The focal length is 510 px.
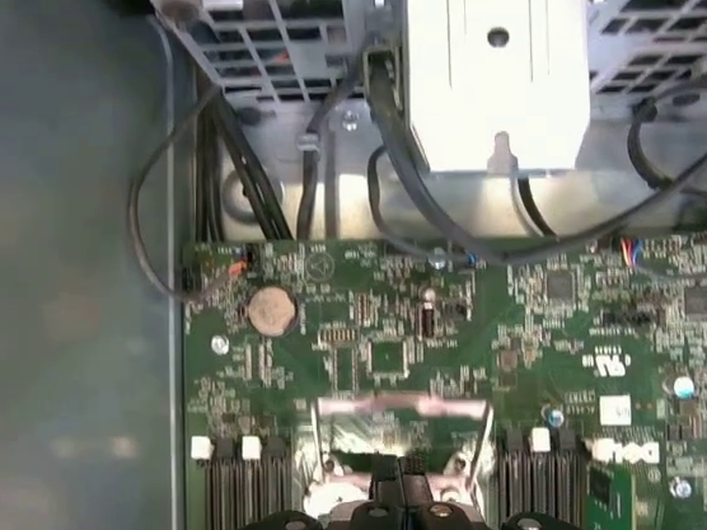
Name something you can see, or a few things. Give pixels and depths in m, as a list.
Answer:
- motherboard (466,341): 0.213 m

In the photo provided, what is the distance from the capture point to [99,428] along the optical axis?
0.504 ft

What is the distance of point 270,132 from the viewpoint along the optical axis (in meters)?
0.239

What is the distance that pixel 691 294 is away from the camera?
0.210m

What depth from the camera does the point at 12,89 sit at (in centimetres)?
11.6

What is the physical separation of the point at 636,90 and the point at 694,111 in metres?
0.037

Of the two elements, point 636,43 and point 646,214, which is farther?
point 646,214

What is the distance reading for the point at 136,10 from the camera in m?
0.177

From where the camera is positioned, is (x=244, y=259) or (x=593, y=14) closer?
(x=593, y=14)

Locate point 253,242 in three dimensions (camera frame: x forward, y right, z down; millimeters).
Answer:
(220, -43, -10)

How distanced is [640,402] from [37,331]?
0.220 m

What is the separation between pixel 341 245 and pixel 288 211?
34 millimetres

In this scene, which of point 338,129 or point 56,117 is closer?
point 56,117

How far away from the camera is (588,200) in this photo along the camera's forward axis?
228mm

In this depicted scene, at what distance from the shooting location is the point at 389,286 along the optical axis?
21.6 cm

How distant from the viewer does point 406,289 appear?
216 millimetres

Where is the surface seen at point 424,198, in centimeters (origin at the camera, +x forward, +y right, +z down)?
(15.5, 2.2, -2.0)
